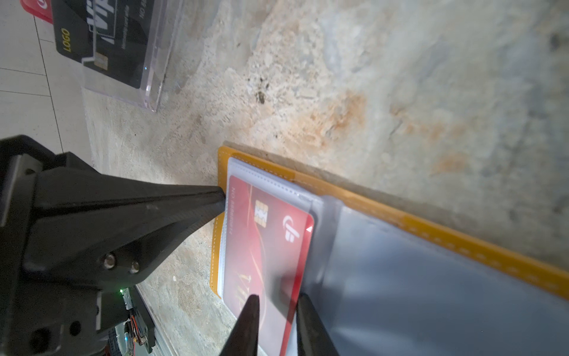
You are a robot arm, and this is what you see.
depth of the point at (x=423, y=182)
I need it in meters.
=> approximately 0.061 m
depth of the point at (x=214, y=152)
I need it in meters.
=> approximately 0.133 m
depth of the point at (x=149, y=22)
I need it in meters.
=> approximately 0.145 m
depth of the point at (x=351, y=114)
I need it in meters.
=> approximately 0.072 m
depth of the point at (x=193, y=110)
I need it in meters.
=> approximately 0.141 m
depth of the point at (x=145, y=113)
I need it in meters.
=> approximately 0.201 m
